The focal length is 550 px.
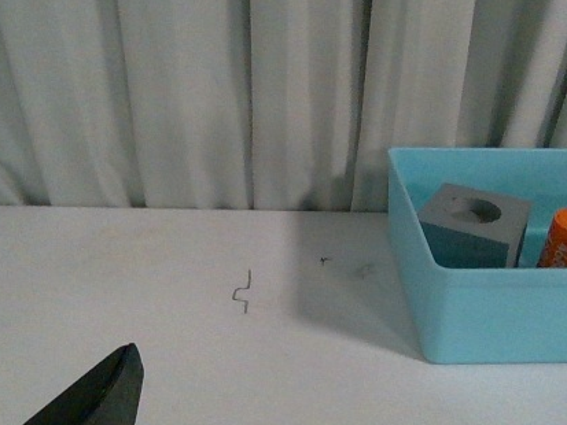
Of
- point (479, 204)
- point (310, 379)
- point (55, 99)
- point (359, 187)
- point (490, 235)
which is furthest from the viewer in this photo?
point (359, 187)

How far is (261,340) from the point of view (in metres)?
0.482

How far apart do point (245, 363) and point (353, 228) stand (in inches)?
9.74

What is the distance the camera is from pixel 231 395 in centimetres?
42.7

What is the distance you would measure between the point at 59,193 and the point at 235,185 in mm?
216

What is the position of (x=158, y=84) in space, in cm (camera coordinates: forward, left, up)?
(59.6, 13.3, 13.7)

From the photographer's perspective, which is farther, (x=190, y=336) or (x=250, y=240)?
(x=250, y=240)

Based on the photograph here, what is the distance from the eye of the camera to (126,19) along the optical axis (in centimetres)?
56.1

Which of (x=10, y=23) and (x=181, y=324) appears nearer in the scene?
(x=181, y=324)

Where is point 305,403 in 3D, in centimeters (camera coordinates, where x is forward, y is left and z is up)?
(41.9, -1.7, -14.9)

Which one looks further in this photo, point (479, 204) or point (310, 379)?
point (479, 204)

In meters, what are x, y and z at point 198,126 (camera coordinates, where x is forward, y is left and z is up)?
(0.625, 0.095, 0.096)

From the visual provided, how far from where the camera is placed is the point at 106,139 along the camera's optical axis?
0.642 metres

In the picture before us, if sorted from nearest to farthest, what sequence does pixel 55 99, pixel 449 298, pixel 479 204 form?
pixel 449 298, pixel 479 204, pixel 55 99

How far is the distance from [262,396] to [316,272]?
173 millimetres

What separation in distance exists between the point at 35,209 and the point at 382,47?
45.9 centimetres

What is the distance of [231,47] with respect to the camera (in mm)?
584

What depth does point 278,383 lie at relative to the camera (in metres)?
0.438

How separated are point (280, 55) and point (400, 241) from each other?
0.228m

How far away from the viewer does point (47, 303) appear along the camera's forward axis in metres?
0.530

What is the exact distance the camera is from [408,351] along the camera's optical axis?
18.43 inches

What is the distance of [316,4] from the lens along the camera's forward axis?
0.553m

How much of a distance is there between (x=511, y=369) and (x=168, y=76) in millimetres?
441
